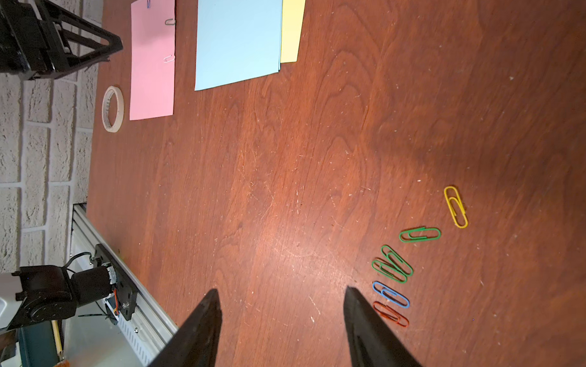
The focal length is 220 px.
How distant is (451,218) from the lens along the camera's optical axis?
0.539 feet

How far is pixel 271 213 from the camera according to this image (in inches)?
9.67

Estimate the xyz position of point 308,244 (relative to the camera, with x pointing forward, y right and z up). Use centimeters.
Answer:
(22.3, 1.5, -5.8)

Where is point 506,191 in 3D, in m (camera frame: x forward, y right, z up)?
(0.149, 0.141, -0.005)

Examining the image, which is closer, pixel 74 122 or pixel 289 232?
pixel 289 232

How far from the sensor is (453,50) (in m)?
0.159

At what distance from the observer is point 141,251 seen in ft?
1.315

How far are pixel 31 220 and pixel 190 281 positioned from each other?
1.867 feet

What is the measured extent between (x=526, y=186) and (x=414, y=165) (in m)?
0.063

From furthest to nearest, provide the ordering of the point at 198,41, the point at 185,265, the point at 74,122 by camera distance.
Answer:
the point at 74,122
the point at 185,265
the point at 198,41

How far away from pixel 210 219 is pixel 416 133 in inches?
10.30

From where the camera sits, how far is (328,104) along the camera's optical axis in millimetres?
208

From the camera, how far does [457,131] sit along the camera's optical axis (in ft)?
0.525

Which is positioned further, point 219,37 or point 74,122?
point 74,122

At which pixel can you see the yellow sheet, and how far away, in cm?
(292,26), 22.3 cm

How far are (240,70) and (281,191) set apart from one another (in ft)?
0.489

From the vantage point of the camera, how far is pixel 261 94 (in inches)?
9.70

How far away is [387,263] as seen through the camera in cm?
18.7
